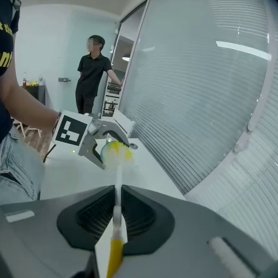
Find the distance between the person at [91, 74] and the camera. -> Along the camera's viewing axis, the person at [91, 74] is 101.8 cm out.
Pixel [188, 105] and pixel [78, 96]: which of them is farther from the lens? -> When pixel [188, 105] and pixel [78, 96] are compared by camera distance, the farther is pixel [78, 96].
Need to know the nearer one: pixel [133, 107] or pixel [171, 68]. -> For pixel [133, 107] versus pixel [171, 68], closer to the camera is pixel [171, 68].
Figure out the depth difference between pixel [102, 103] and the closer pixel [52, 69] -> From the viewpoint, pixel [102, 103] is farther than pixel [52, 69] by approximately 89.0 cm.
What's the 3D distance pixel [156, 59] to the person at [91, 74]? -> Straight-line distance, pixel [156, 59] to the person at [91, 74]: 93.8 cm.
Estimate depth: pixel [156, 59]. -> From the look of it, pixel [156, 59] is 60.1 cm from the camera.
